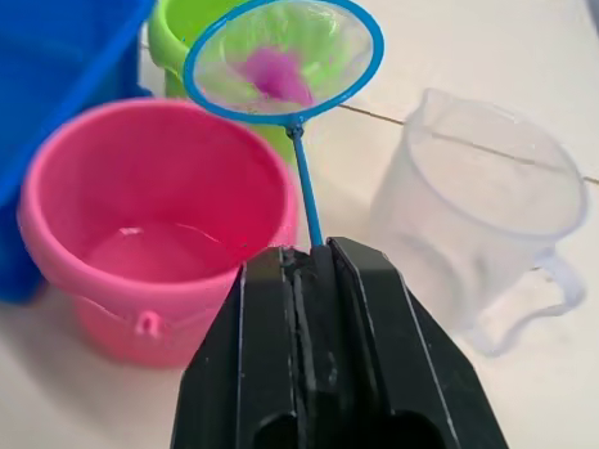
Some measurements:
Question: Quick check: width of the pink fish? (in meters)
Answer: 0.026 m.

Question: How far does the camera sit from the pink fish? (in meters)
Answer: 0.203 m.

